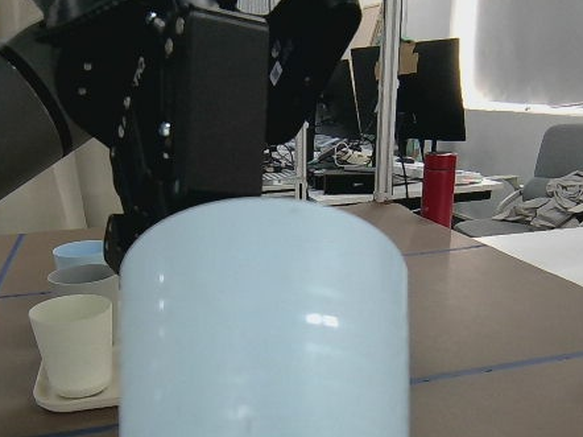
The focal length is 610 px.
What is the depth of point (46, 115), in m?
0.316
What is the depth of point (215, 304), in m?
0.138
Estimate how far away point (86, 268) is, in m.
0.693
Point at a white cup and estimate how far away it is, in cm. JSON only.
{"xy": [70, 325], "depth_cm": 54.8}
